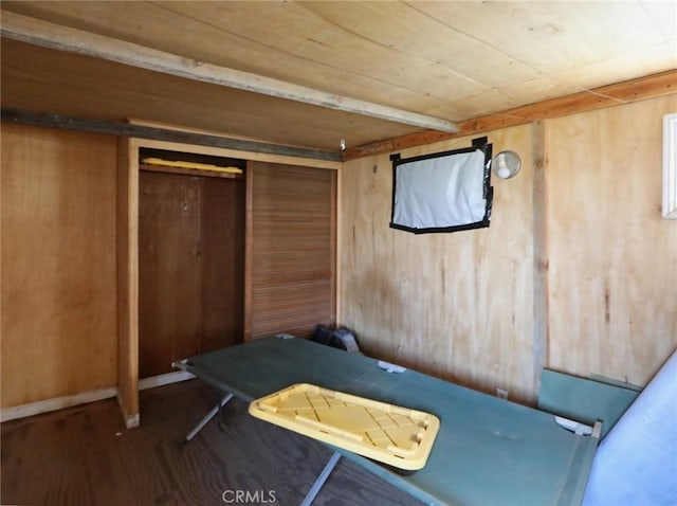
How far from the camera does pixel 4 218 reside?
8.01 ft

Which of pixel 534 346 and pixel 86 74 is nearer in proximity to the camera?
pixel 86 74

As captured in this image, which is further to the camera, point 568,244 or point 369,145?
point 369,145

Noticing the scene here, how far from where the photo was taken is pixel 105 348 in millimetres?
2828

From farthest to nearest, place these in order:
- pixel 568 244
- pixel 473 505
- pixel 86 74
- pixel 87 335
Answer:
pixel 87 335
pixel 568 244
pixel 86 74
pixel 473 505

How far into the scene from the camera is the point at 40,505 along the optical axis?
1.74 metres

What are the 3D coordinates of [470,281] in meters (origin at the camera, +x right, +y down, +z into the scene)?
(0.92, 0.19, 2.50)

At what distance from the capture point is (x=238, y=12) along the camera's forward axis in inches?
47.5

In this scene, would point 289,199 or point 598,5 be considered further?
point 289,199

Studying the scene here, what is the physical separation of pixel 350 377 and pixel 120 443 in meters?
1.53

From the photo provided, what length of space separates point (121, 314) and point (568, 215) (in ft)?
10.2

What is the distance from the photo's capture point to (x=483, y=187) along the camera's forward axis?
240 cm

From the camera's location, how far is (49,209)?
2.59 meters

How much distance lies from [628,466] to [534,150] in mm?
1642

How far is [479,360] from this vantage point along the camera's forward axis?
2.45 m

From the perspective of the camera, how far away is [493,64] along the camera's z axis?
159cm

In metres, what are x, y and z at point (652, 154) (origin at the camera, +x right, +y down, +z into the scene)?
(1.52, -0.48, 1.74)

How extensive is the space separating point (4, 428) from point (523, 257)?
11.6ft

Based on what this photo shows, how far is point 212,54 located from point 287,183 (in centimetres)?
168

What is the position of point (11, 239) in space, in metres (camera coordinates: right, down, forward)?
(-2.24, -0.09, 2.47)

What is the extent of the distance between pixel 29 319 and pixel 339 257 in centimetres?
243

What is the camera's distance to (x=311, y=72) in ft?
5.56

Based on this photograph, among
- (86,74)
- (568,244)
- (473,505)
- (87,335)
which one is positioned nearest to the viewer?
(473,505)
